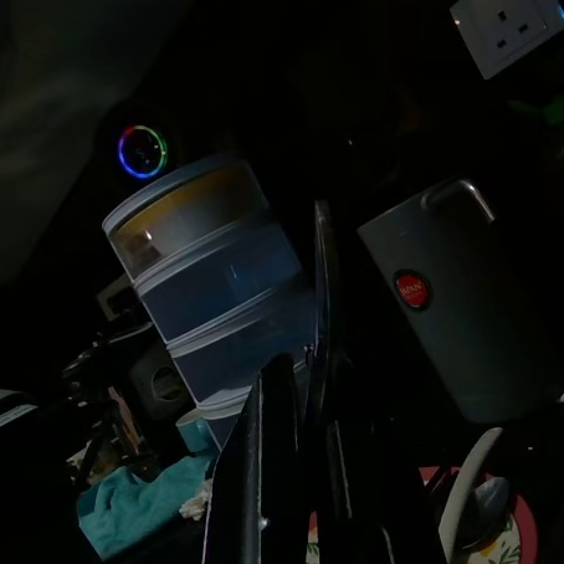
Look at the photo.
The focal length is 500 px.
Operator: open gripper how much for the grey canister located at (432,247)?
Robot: I'd put it at 11 centimeters.
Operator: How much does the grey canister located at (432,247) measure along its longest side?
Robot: 23 centimeters end to end.
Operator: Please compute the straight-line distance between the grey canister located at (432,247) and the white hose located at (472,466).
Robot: It comes to 19 centimeters.
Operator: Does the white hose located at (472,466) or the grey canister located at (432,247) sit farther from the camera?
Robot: The grey canister.
